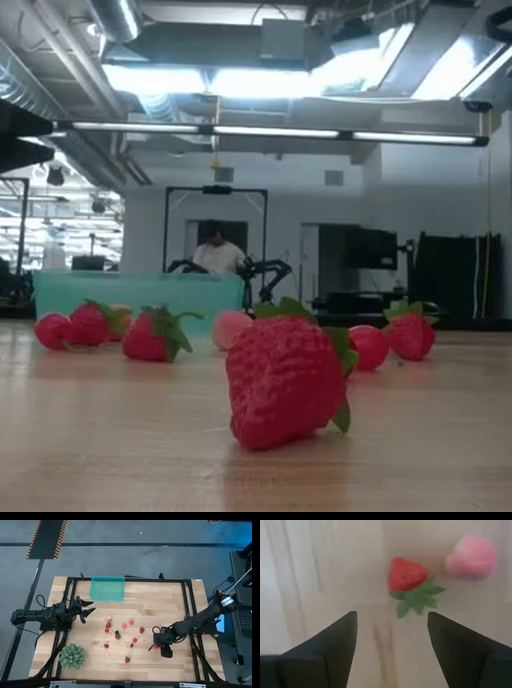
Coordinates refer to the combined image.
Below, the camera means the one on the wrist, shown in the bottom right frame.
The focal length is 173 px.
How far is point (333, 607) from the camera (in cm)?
17.1
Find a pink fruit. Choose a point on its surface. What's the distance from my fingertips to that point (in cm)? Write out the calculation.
Where the fingertips would meet: pixel (395, 621), depth ~ 10.9 cm
Pink fruit: pixel (473, 557), depth ~ 10.8 cm
Forward = object depth - fingertip depth = 10.8 - 10.9 = -0.1 cm
Right of the fingertips ~ 4.9 cm
Down from the fingertips ~ -4.1 cm
Straight-line distance = sqrt(forward**2 + right**2 + down**2) = sqrt((-0.1)**2 + 4.9**2 + (-4.1)**2) = 6.4 cm
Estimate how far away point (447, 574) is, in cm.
13.9
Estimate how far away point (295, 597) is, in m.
0.179
